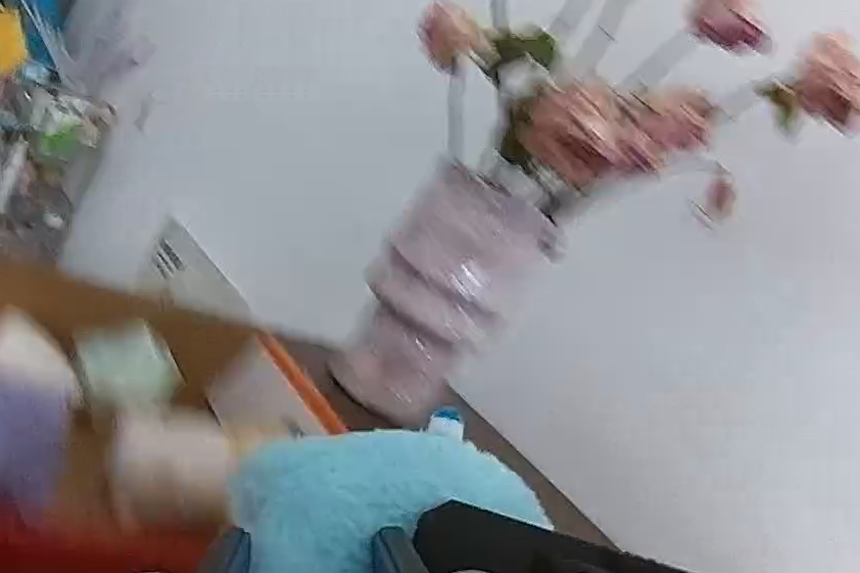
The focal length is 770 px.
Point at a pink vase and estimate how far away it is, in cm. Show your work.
Position in the image: (465, 247)
Edges: (382, 254), (486, 336)
Span in pixels = sqrt((486 - 382)^2 + (336 - 254)^2) = 132 px
True span: about 12.3 cm
Distance from the camera = focal length * true span / span in pixels = 770 * 12.3 / 132 = 71.8 cm
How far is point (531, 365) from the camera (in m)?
0.87
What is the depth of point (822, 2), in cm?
62.4
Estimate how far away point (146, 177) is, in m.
1.77
